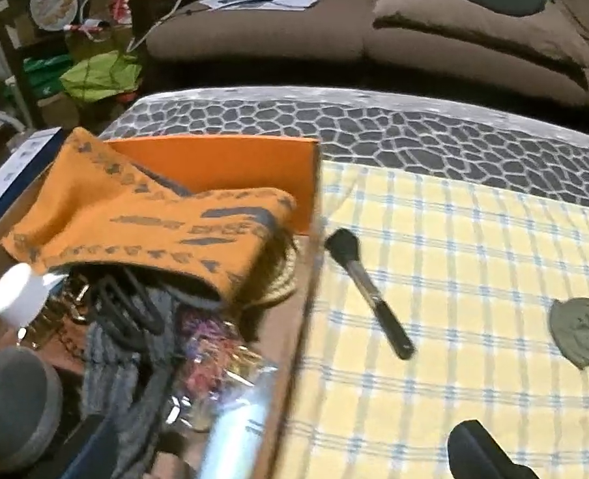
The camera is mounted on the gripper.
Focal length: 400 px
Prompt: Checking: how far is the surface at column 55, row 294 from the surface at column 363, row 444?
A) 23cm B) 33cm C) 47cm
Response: A

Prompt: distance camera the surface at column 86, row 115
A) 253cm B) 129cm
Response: B

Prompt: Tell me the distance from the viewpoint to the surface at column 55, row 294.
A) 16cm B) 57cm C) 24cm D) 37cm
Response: C

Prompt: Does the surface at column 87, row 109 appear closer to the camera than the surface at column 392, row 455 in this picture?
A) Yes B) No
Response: B

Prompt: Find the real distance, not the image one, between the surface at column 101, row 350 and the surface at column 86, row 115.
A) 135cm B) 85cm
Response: A

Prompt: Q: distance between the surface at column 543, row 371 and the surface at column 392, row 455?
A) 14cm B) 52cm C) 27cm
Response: A

